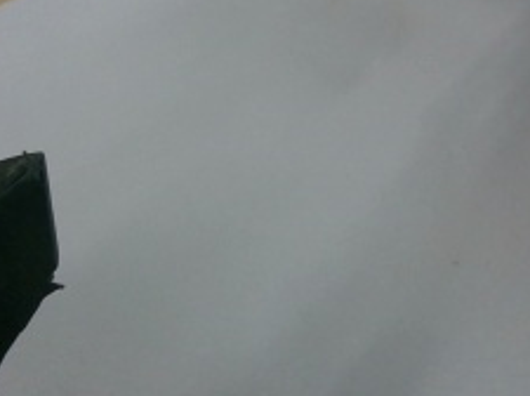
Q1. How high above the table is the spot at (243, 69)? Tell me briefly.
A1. Its height is 0.0 cm.

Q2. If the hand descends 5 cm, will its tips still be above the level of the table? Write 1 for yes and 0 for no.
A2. 1

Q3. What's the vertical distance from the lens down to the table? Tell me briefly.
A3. It's 19.4 cm up.

